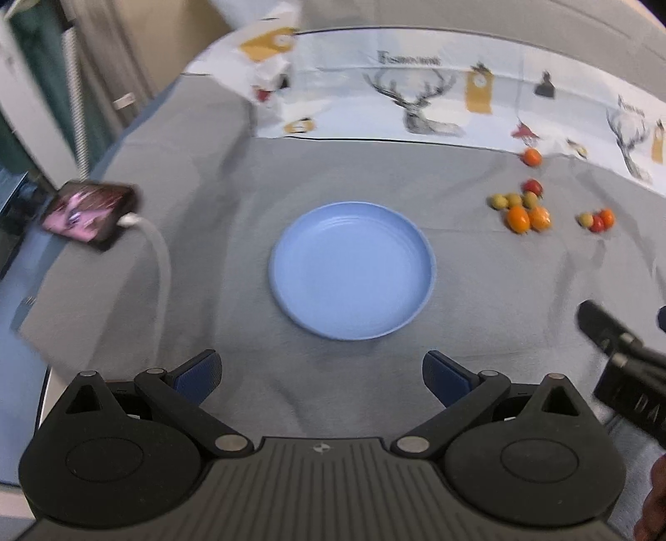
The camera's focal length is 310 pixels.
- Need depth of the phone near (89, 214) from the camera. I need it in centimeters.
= 25.4
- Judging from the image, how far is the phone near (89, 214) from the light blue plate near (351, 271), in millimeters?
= 314
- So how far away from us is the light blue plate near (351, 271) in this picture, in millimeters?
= 380
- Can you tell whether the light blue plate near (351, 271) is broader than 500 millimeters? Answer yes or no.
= No
